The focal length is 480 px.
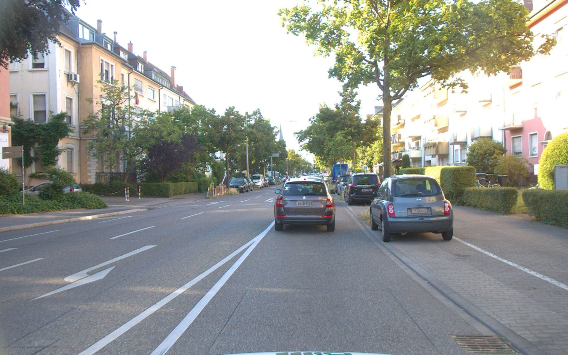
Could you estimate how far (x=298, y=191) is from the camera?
12608 mm

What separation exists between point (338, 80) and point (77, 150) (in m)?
26.4

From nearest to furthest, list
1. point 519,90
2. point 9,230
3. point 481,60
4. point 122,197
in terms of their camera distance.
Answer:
point 481,60 < point 9,230 < point 519,90 < point 122,197

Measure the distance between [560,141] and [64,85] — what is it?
110ft

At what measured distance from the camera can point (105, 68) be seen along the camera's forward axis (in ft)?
135

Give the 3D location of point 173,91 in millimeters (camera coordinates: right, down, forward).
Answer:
(-16081, -11100, 66632)

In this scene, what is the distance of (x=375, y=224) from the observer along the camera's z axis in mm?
13701

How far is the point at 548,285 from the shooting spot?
6.66m

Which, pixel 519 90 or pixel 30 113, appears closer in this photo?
pixel 519 90

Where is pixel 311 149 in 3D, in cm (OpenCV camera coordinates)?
(317, -326, 6566)

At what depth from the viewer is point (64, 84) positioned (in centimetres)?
3652

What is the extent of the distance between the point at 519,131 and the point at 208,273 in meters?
31.0

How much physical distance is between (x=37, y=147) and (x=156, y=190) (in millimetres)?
9101

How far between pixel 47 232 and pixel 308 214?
877cm

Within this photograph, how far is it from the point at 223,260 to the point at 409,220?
4564 mm

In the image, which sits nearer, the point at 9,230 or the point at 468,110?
the point at 9,230

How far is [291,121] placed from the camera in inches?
2274

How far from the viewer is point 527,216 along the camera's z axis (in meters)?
15.6

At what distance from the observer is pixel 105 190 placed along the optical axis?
38099mm

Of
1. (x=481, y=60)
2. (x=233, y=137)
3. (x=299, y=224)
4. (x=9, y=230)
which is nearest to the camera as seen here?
(x=299, y=224)

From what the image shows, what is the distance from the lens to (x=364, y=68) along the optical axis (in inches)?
747

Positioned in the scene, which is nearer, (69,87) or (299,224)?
(299,224)

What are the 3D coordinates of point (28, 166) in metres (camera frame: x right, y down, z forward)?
(-19.32, -0.56, 35.51)
